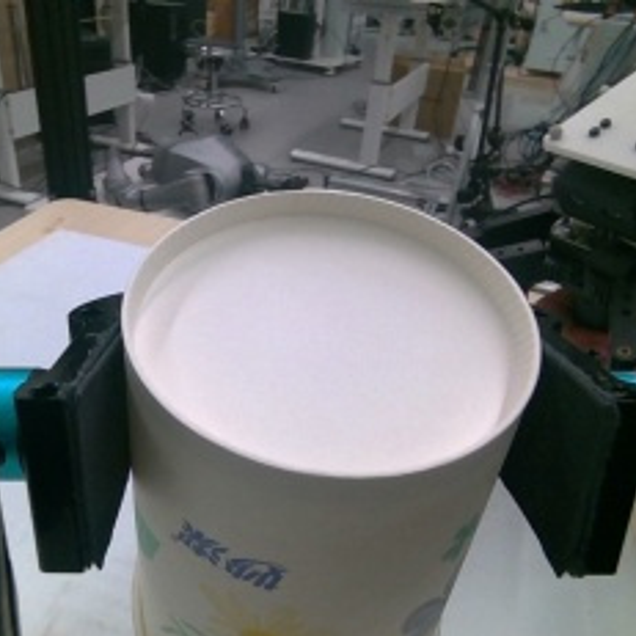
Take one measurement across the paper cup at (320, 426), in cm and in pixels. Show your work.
Real span ≈ 4.9 cm
Edge pixels: (133, 426), (513, 426)
Span in the image = 513 - 133 = 380 px
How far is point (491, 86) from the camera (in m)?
1.581
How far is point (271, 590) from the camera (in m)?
0.080
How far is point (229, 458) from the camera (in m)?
0.070
